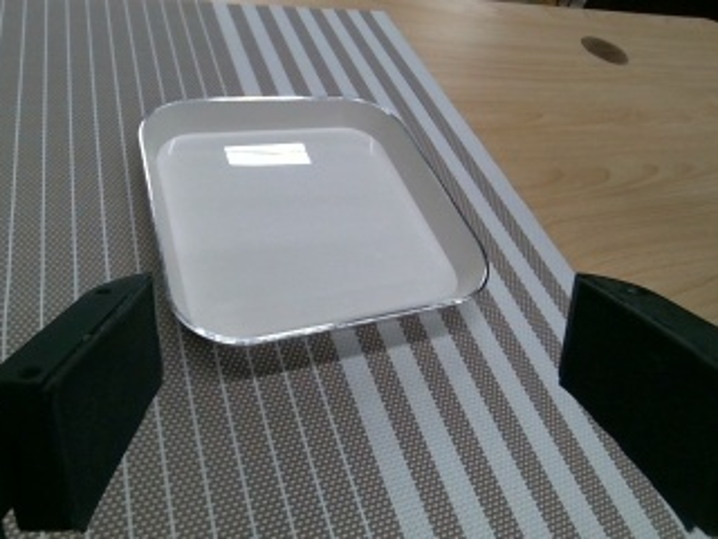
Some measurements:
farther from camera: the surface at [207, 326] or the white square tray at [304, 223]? The white square tray at [304, 223].
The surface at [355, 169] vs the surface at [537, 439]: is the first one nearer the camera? Nope.
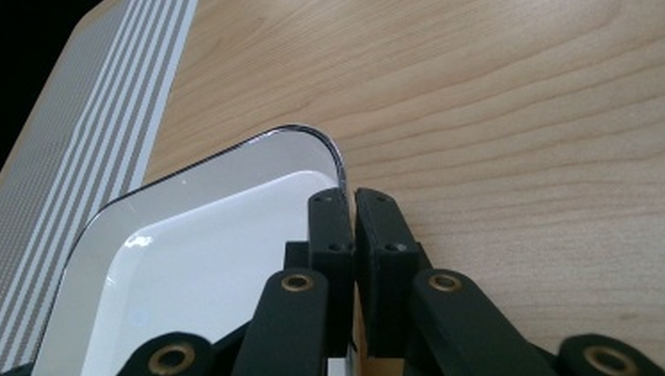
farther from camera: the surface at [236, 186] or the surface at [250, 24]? The surface at [250, 24].
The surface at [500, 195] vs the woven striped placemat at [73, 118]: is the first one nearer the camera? Yep.
